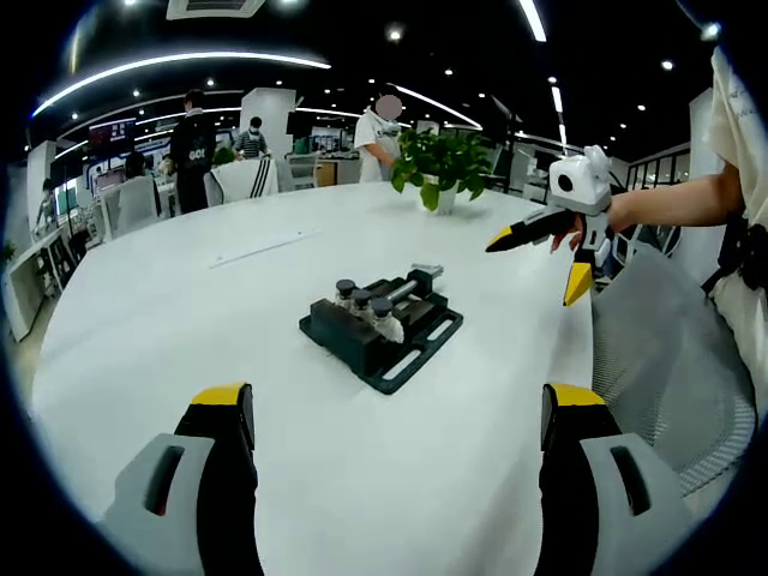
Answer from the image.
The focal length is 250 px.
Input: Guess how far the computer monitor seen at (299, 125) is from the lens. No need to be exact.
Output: 332 centimeters
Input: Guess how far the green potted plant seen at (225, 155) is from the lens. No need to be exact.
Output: 225 centimeters
